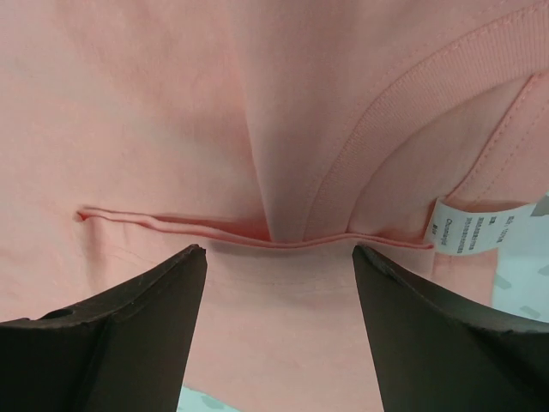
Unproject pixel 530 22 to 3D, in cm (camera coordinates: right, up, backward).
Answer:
(7.4, 5.6, -9.9)

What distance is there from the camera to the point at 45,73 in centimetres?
14.0

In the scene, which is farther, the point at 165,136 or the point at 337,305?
the point at 337,305

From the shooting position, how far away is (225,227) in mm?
164

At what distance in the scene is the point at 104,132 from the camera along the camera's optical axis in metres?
0.149

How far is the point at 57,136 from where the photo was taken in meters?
0.156

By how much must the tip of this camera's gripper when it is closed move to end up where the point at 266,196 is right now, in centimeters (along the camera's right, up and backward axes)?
(-0.5, 2.4, 0.2)

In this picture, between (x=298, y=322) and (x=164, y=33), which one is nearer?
(x=164, y=33)

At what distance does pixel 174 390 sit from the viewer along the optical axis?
0.108 m

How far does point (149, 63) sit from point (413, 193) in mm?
114

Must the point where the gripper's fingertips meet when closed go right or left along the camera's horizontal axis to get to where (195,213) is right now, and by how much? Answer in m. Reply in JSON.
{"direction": "left", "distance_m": 0.040}

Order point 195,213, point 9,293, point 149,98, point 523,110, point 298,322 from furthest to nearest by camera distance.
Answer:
point 9,293 > point 298,322 > point 195,213 > point 149,98 > point 523,110

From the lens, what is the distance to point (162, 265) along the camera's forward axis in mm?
115

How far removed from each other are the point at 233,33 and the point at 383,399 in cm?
13.4

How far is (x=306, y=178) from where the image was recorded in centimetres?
13.8

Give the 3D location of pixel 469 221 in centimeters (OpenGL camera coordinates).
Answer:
(6.9, -0.4, -12.3)

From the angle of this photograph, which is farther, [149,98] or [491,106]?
[149,98]

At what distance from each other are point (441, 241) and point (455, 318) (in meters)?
0.071

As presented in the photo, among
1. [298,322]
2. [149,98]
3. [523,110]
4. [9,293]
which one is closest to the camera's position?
[523,110]

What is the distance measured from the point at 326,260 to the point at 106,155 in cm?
11.2

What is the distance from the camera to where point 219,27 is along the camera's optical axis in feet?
0.385

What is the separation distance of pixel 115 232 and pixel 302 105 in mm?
122

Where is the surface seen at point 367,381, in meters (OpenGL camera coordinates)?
(0.050, -0.098, -0.194)

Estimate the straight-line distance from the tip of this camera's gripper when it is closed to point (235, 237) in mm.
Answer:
21

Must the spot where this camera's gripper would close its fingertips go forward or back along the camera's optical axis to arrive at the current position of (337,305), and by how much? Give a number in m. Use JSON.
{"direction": "forward", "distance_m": 0.021}

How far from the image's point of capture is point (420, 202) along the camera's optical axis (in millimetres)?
132

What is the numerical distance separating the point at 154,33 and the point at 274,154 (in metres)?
0.063
